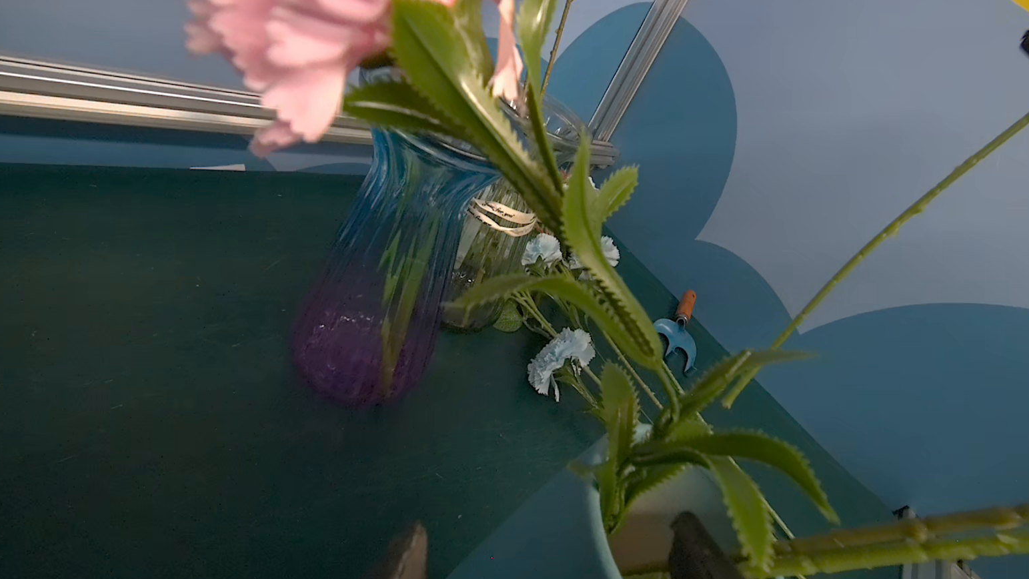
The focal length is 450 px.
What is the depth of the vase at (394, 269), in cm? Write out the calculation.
True size ≈ 7.5 cm
Opposite edges: (332, 245), (444, 290)
Size in the image = sqrt((444 - 332)^2 + (290 - 245)^2) = 121 px
Distance from the camera = focal length * true size / size in the image = 450 * 7.5 / 121 = 27.9 cm
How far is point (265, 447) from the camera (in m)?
0.286
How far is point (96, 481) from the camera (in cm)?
23.6
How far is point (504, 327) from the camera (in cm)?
46.6
